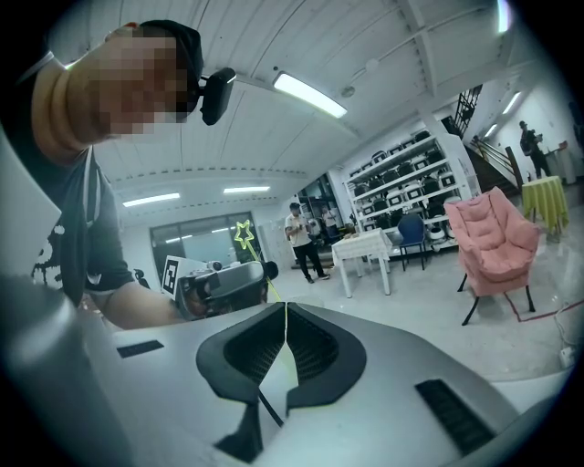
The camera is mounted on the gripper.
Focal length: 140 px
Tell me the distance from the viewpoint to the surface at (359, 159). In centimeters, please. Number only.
531

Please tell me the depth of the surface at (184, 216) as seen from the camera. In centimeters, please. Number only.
368

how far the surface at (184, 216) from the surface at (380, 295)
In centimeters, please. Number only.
508

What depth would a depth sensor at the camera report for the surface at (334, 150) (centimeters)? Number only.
303

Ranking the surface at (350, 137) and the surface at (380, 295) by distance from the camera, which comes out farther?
surface at (350, 137)

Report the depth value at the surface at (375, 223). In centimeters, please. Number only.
251

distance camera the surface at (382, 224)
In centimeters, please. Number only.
240

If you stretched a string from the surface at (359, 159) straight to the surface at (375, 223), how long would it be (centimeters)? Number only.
440

